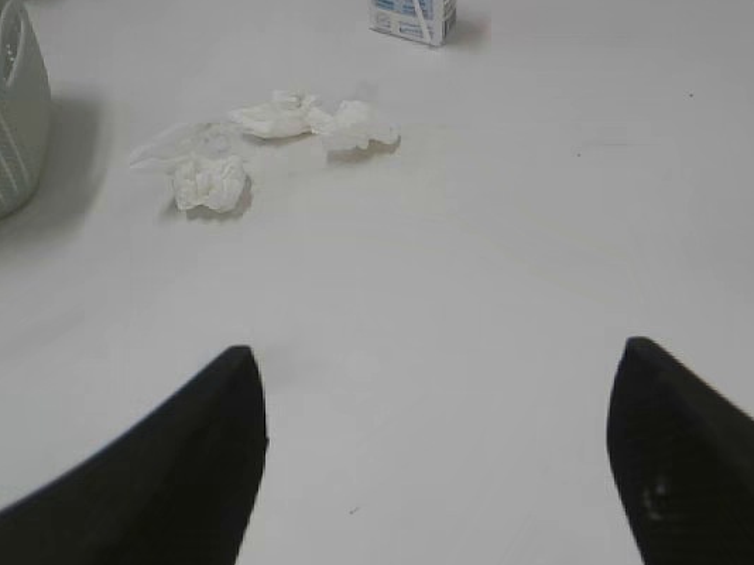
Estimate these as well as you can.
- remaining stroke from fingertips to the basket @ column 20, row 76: 32 cm
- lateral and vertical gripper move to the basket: left by 24 cm, up by 0 cm
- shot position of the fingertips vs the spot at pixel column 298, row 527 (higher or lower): higher
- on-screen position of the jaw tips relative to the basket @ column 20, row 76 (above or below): below
